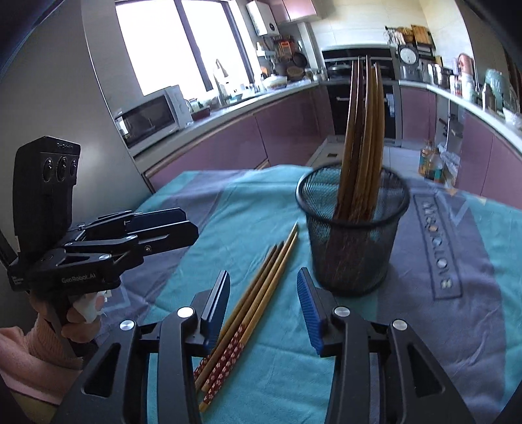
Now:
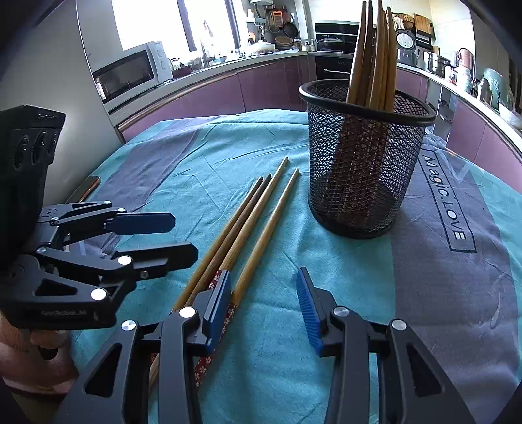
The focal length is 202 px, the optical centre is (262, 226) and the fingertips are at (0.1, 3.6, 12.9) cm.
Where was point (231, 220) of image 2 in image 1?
[251, 284]
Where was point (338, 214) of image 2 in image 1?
[334, 276]
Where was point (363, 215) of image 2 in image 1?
[354, 276]
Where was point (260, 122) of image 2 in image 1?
[275, 183]
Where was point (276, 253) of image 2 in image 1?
[285, 309]
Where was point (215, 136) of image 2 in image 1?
[236, 198]
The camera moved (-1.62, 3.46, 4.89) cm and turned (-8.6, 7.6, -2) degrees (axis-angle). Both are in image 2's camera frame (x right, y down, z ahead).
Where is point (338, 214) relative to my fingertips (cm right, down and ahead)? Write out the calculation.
Same point in image 1: (334, 276)
Lens distortion: small
Without the rotation = (334, 276) rotated by (8.6, -7.6, 2) degrees = (302, 245)
Disparity in x = 302 - 338 = -36 px
Pixels from centre = 302 - 262 = 40 px
Depth = (focal length × move right - pixels from centre × move ahead) / disparity = (202 × (-1.62) - 40 × 4.89) / (-36) = (-327.24 - 195.6) / (-36) = -522.84 / (-36) = 14.5 cm
Right of the camera ≈ 5.8 cm
Down from the camera ≈ -0.9 cm
From the fingertips = (right, down, depth) - fingertips = (5.8, -0.9, 14.5) - (0.1, 3.6, 12.9) = (5.7, -4.5, 1.6) cm
Between the fingers? no
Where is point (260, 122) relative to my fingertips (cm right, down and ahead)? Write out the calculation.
Same point in image 1: (275, 183)
Lens distortion: too large to triangulate
Depth by eye ≈ 27.9 cm
Right of the camera ≈ -0.3 cm
Down from the camera ≈ -15.9 cm
From the fingertips = (right, down, depth) - fingertips = (-0.3, -15.9, 27.9) - (0.1, 3.6, 12.9) = (-0.4, -19.5, 15.0) cm
Between the fingers? no
